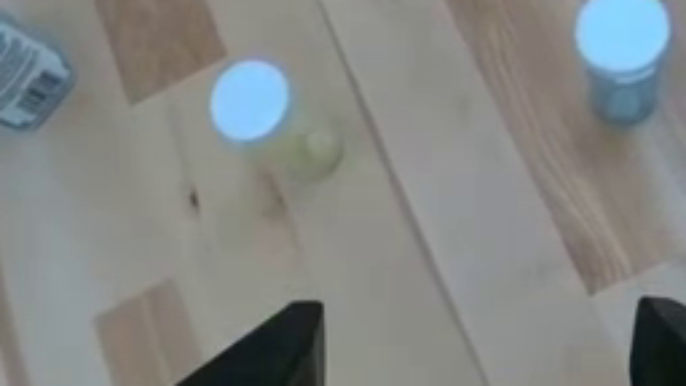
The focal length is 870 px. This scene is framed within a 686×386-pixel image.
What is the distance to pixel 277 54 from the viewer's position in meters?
0.350

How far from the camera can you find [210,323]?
33.6cm

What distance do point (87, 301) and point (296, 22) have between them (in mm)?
139

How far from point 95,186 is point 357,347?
13.1 cm

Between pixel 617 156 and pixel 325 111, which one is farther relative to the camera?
pixel 325 111

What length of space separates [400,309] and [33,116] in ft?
0.582

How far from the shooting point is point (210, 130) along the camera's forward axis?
1.158ft

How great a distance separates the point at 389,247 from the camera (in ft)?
1.048

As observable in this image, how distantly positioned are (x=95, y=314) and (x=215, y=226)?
0.199 ft

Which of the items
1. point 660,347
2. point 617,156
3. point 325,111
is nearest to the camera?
point 660,347

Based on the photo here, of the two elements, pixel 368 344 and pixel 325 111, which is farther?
pixel 325 111

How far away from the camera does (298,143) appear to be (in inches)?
12.94

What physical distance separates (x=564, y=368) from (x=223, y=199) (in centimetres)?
14.4

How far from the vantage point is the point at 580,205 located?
0.301 metres

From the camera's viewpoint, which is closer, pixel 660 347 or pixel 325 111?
pixel 660 347

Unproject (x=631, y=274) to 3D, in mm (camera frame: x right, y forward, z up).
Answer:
(98, 290, -28)

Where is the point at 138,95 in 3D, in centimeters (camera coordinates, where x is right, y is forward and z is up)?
(-8.4, 36.7, 4.0)

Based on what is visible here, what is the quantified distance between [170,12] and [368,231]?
0.429 ft

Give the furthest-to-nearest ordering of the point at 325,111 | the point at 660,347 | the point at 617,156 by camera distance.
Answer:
the point at 325,111 > the point at 617,156 > the point at 660,347

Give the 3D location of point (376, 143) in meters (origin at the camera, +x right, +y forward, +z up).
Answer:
(0.013, 0.329, 0.019)

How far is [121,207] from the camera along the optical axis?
358 millimetres

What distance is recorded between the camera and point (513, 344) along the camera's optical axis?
29.8 cm

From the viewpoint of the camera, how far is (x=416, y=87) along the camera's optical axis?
0.329 meters
